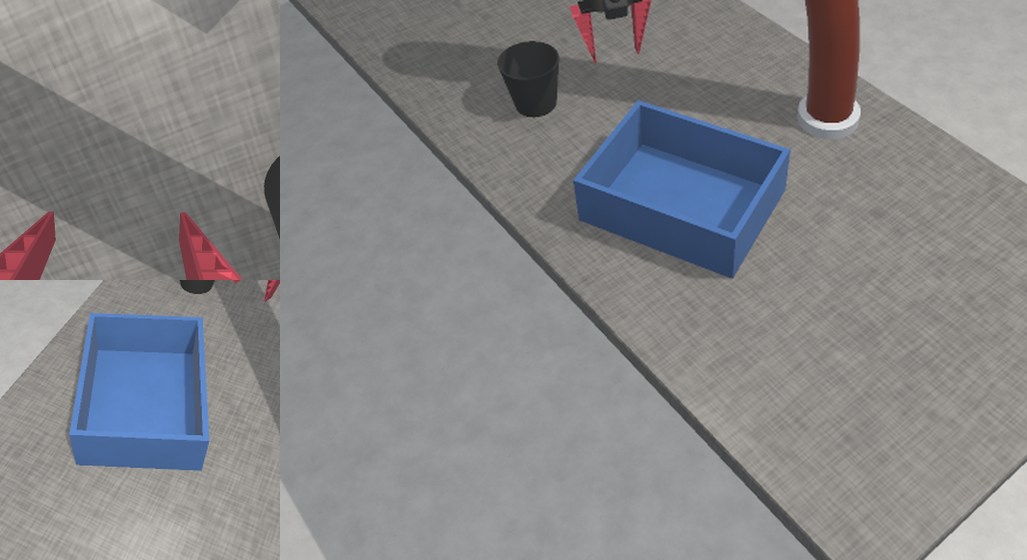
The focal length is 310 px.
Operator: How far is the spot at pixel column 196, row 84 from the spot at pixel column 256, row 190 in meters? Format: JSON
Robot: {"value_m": 0.088}
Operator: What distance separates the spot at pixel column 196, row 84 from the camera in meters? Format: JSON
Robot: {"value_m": 0.196}
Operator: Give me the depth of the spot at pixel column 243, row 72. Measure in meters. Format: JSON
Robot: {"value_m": 0.193}
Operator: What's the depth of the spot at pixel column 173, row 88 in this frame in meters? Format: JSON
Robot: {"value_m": 0.197}
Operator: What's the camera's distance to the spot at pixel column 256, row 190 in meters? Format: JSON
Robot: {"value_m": 0.219}
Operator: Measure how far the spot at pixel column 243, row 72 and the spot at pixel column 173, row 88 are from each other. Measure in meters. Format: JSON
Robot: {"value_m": 0.045}
